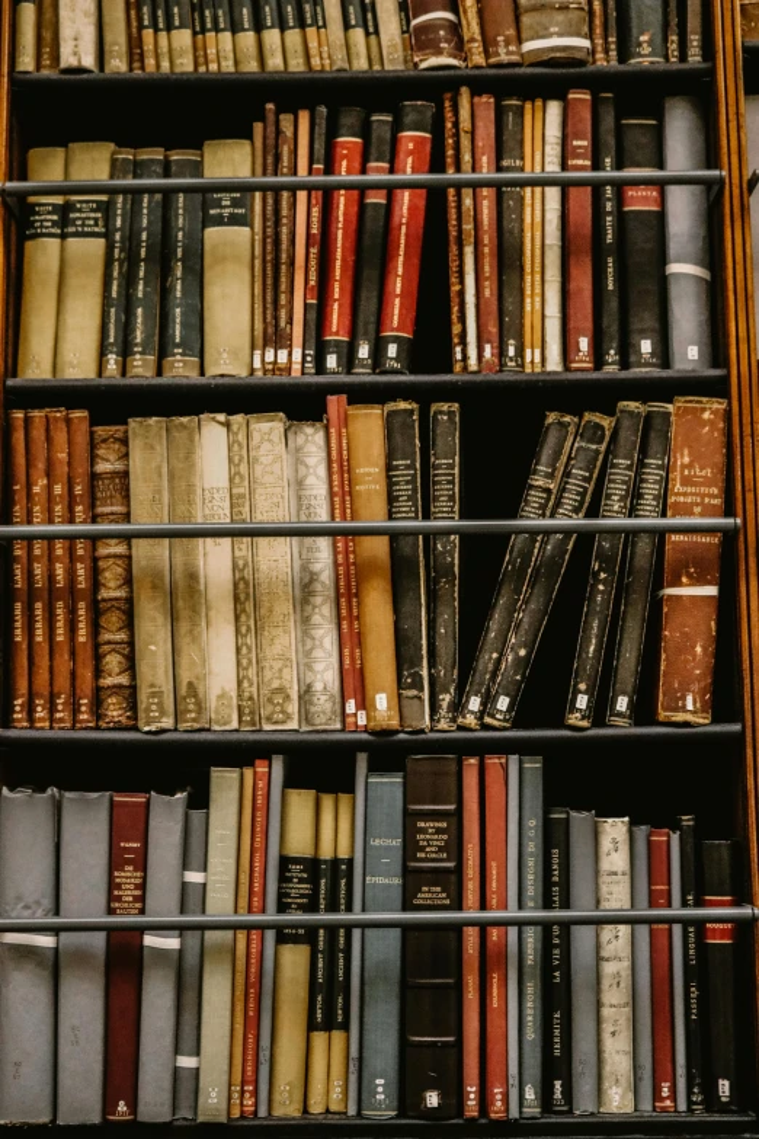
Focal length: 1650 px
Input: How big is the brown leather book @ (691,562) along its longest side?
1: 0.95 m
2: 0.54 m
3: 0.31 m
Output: 3
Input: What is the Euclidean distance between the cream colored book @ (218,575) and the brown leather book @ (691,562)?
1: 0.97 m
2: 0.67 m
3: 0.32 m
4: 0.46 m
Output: 4
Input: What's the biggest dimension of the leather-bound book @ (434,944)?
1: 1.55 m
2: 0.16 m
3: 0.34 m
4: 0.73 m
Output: 3
